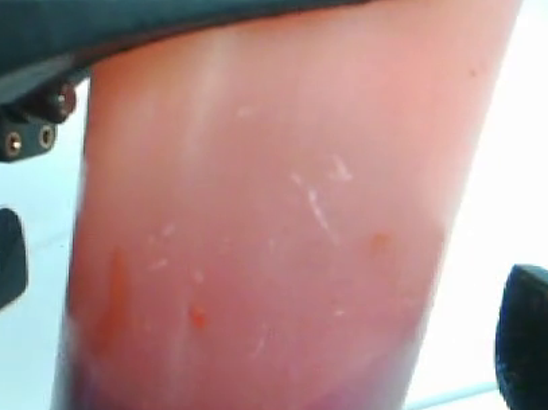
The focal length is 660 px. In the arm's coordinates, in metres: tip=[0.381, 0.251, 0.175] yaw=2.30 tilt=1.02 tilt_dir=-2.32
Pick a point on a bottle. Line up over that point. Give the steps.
Bottle: pixel (268, 268)
Where the gripper would land: (222, 346)
Gap right in the image ≈ 0.010 m
Gap up in the image ≈ -0.002 m
Image right, in the arm's axes = (cos(yaw), sin(yaw)) = (cos(2.30), sin(2.30)) = (-0.666, 0.746)
Image up, in the arm's axes = (-sin(yaw), cos(yaw)) = (-0.746, -0.666)
Move = gap right × image right + gap up × image up = 0.010 × (-0.666, 0.746) + (-0.002) × (-0.746, -0.666) = (-0.005, 0.009) m
Target = tip + move = (0.381, 0.251) + (-0.005, 0.009) = (0.376, 0.260) m
Distance to move = √((-0.005)² + 0.009²) = 0.010 m
Lined up to begin with (within 0.02 m)? 0.010 < 0.02, so yes
